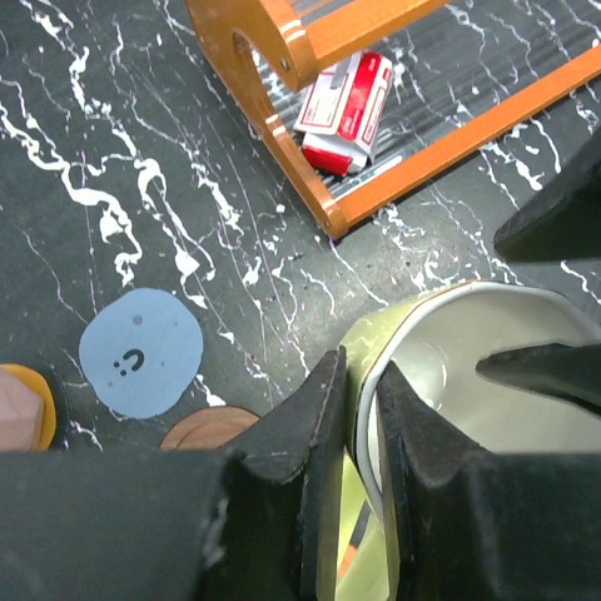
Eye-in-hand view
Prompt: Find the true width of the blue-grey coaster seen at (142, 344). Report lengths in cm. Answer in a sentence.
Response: The estimated width of the blue-grey coaster seen at (142, 344) is 8.3 cm.

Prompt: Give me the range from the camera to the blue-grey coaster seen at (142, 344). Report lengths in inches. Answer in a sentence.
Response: From the lens, the blue-grey coaster seen at (142, 344) is about 13.5 in away.

